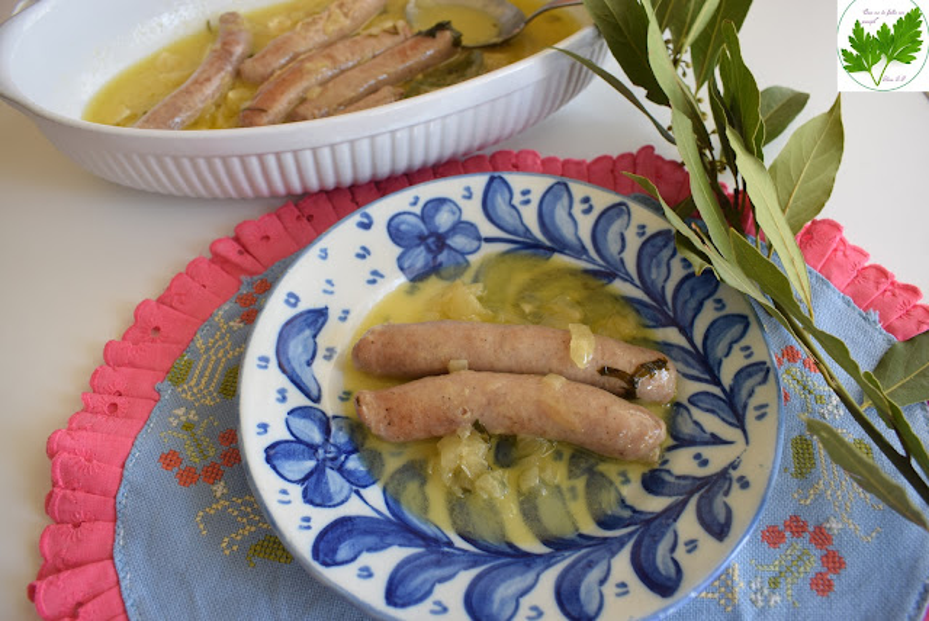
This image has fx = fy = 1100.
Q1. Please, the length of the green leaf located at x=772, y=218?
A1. About 8.4 cm.

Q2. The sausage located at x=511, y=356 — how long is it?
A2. Maybe 14.1 cm.

